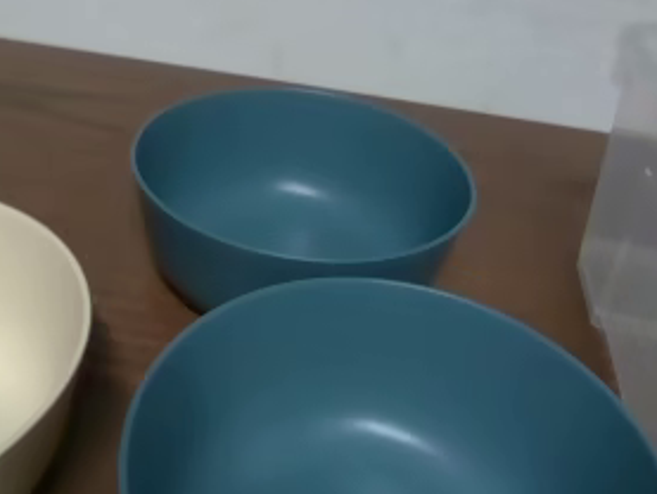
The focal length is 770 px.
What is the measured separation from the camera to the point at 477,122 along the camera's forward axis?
0.598m

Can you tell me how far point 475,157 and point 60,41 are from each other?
333 mm

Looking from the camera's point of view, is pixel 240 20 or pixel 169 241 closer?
pixel 169 241

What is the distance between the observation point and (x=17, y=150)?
0.464m

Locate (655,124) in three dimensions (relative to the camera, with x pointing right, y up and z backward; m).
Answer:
(0.131, 0.049, -0.309)

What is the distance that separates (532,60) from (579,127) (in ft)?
0.236

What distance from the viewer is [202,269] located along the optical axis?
1.112 feet

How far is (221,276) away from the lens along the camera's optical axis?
0.336 meters

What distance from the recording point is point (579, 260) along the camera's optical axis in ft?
1.448

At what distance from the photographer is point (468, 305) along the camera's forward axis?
303mm

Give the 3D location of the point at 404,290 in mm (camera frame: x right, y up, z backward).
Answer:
(30, -17, -307)

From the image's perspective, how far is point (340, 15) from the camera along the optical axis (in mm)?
572

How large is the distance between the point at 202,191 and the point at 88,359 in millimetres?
131

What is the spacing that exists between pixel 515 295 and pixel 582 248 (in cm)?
5.2

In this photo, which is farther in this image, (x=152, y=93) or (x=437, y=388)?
(x=152, y=93)

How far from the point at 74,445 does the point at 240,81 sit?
1.180 ft

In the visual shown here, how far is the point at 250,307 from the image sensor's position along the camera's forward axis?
28.8 centimetres

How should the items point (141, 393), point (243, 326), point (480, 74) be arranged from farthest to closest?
point (480, 74)
point (243, 326)
point (141, 393)

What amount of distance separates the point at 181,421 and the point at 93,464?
0.165ft

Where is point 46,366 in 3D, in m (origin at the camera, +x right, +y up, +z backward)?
(-0.109, -0.046, -0.297)

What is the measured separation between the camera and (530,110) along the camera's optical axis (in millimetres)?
613

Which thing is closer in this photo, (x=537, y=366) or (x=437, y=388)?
(x=537, y=366)

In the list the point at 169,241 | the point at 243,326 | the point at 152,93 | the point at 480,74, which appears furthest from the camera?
the point at 480,74
